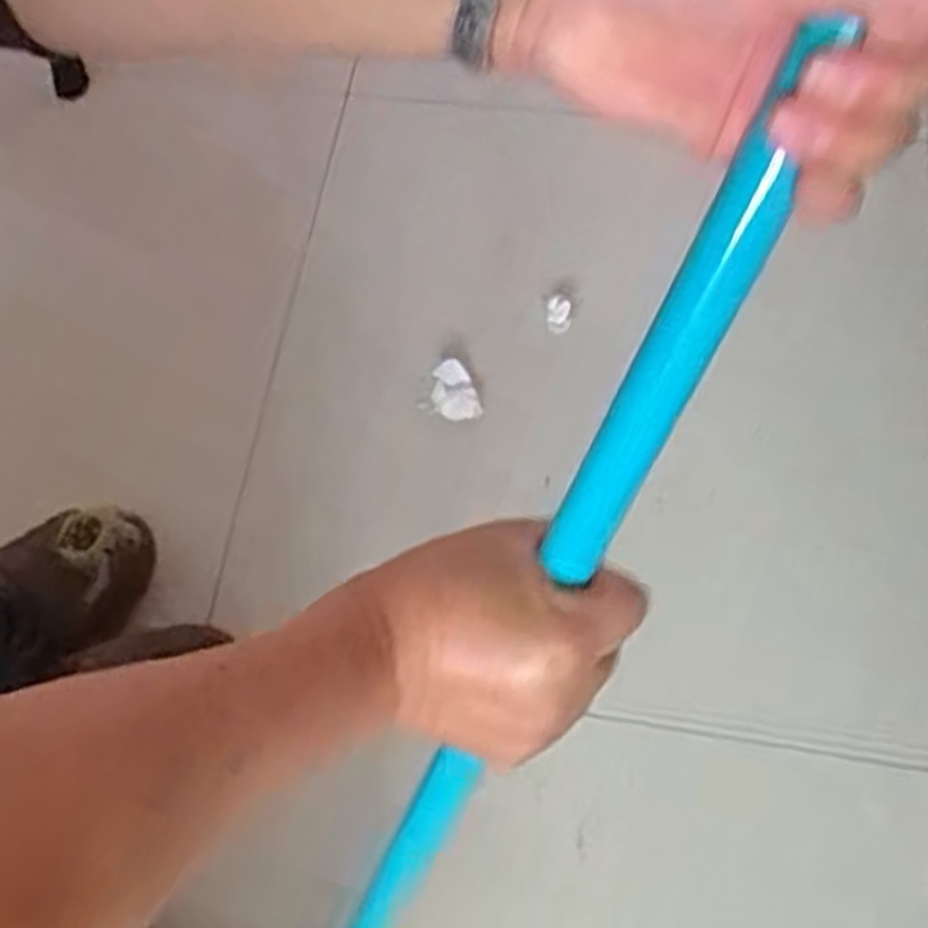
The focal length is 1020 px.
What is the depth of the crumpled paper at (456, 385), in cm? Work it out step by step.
Opposite edges: (456, 356), (456, 422)
Real span ≈ 6.0 cm
Apparent span = 422 − 356 = 66 px
Distance = focal length × real span / apparent span = 1020 × 6.0 / 66 = 92.7 cm
